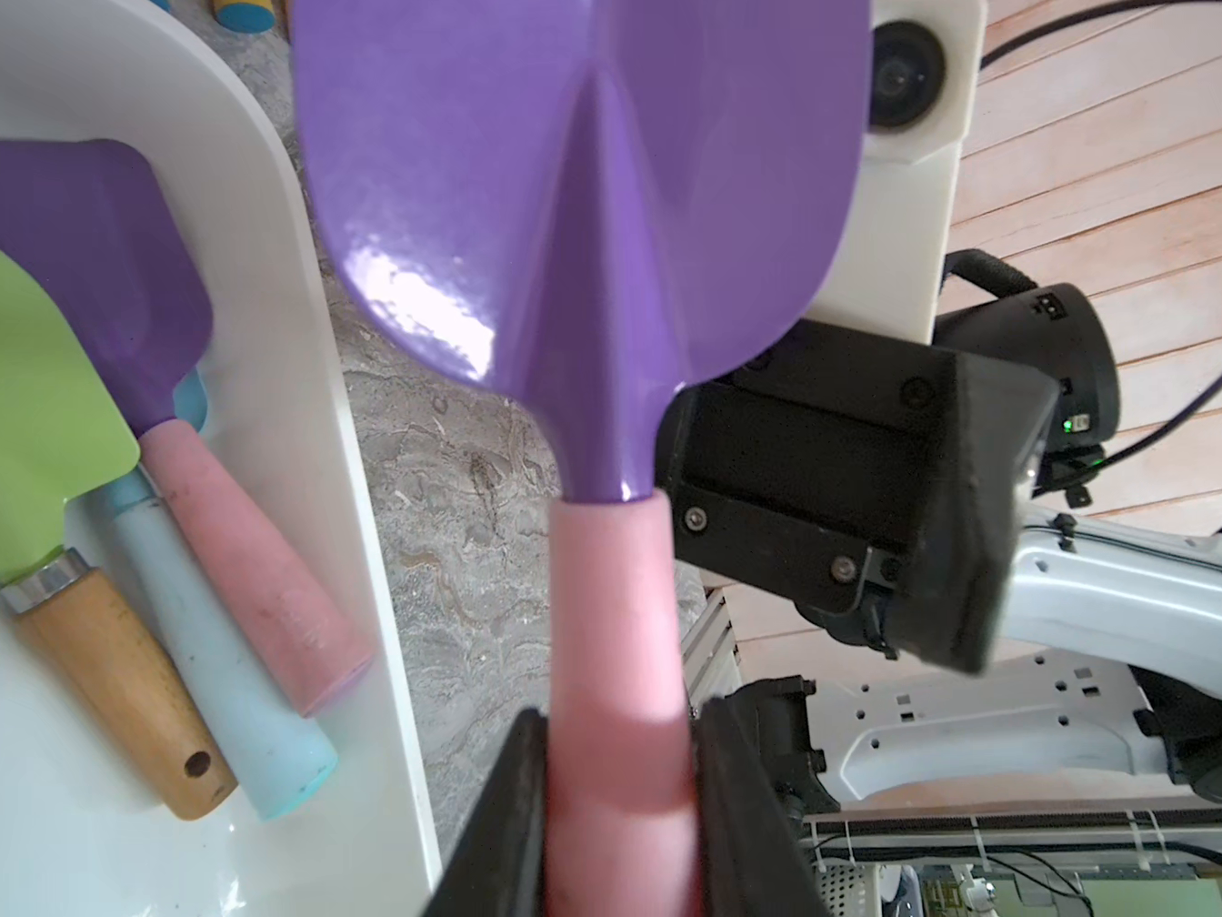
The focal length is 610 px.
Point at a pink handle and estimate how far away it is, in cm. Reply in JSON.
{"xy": [302, 634], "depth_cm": 18.9}
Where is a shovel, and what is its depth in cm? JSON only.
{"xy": [581, 46], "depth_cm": 7.4}
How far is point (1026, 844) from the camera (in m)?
0.645
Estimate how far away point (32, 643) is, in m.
0.173
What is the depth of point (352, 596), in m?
0.209
